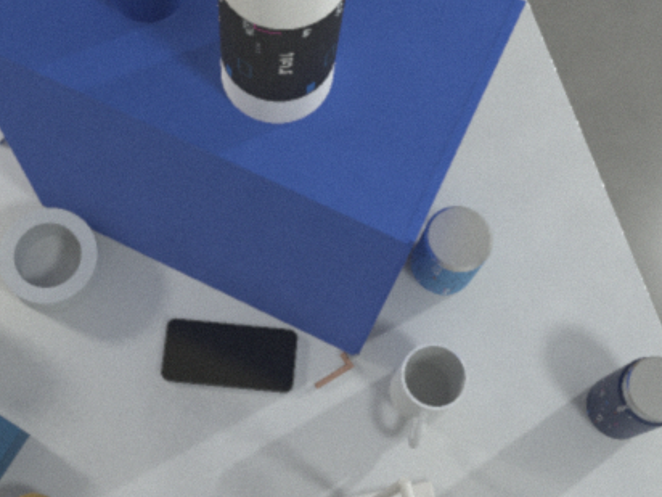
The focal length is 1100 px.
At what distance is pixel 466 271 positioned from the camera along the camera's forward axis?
118.6 cm

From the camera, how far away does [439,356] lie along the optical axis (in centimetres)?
121.0

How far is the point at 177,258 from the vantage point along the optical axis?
1.213 metres

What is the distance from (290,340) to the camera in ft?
4.103

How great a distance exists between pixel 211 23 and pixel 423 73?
0.174m

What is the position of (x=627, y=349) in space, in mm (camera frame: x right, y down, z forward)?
(335, 114, 1285)

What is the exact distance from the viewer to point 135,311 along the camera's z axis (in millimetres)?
1255

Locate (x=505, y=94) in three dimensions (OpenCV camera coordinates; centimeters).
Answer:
(21.3, -18.9, 136.6)

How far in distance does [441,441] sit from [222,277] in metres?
0.302

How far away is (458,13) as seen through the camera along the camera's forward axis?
0.895m

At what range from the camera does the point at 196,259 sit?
3.871 feet

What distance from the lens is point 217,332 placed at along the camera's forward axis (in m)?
1.247

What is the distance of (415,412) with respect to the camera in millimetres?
1192

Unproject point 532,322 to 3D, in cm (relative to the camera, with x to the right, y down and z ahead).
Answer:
(23.0, 8.4, 128.6)
